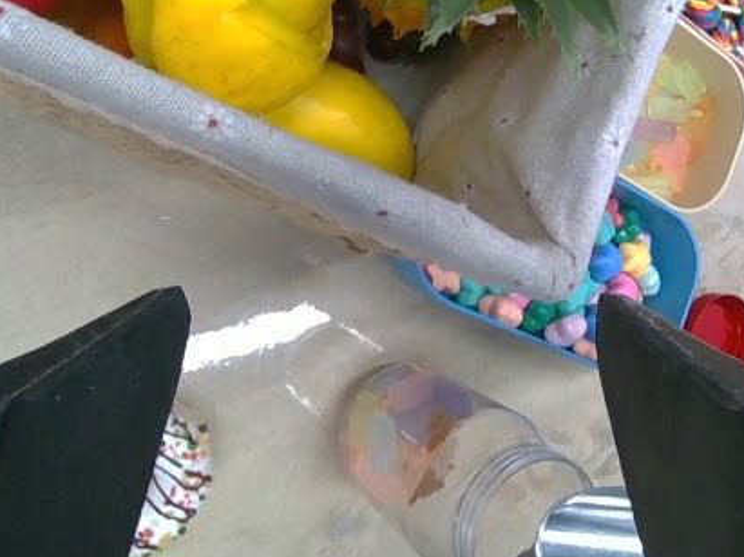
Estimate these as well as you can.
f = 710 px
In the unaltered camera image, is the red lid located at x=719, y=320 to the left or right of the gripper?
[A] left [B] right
[B] right
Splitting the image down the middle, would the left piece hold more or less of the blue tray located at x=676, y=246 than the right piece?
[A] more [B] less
[B] less
